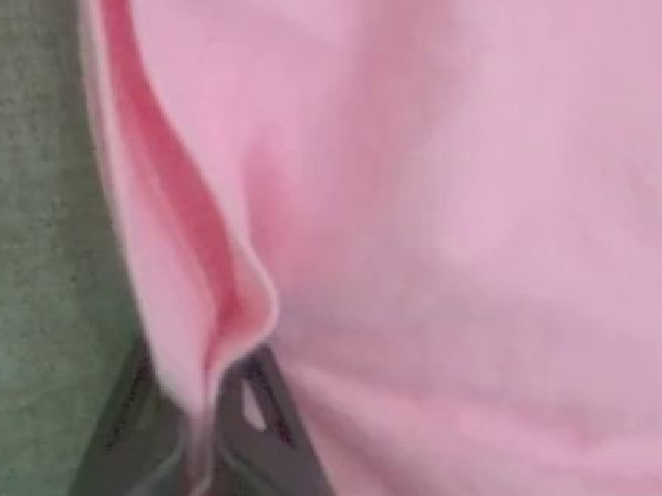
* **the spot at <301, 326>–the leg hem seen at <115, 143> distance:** 4 cm.
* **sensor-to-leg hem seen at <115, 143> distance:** 9 cm.
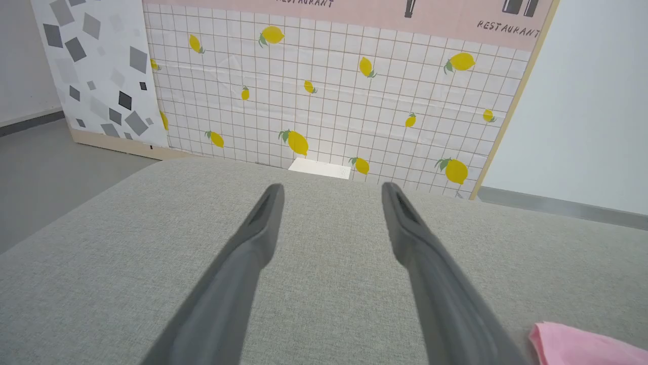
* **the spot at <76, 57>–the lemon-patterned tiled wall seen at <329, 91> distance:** 95 cm.
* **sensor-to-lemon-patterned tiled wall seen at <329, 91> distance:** 79 cm.
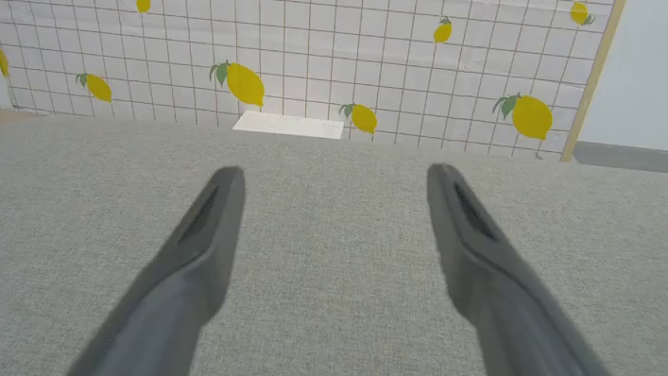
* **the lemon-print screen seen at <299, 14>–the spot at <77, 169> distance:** 56 cm.
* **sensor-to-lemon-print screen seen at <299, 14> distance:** 82 cm.
